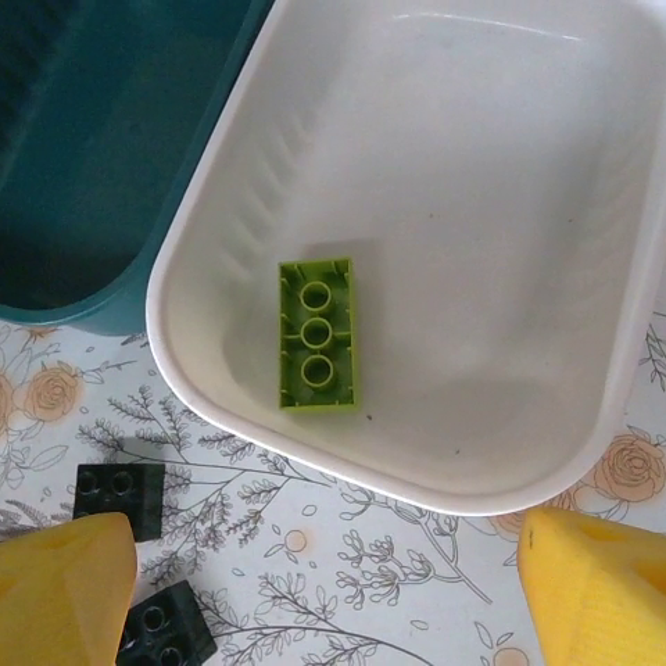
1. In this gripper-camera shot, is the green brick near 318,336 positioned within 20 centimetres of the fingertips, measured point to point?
yes
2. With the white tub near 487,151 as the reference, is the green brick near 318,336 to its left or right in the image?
left
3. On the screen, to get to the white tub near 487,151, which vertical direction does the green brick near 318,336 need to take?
up
